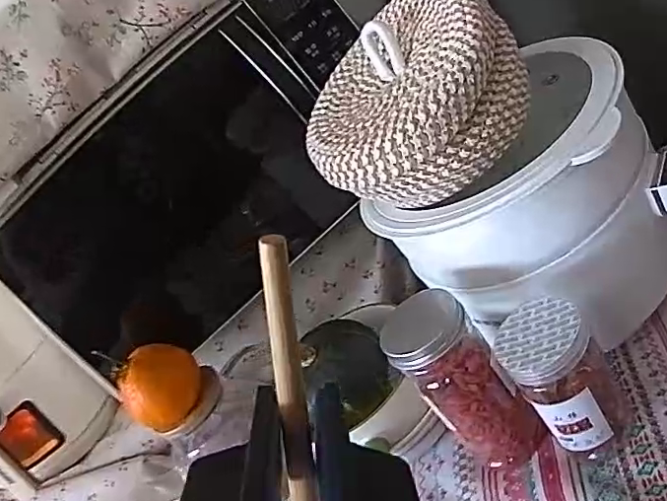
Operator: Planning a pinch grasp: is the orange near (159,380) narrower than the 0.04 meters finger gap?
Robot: no
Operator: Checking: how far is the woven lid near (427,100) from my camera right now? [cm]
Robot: 34.9
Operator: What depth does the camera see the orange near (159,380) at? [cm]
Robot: 52.6
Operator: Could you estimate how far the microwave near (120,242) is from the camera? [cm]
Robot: 60.0
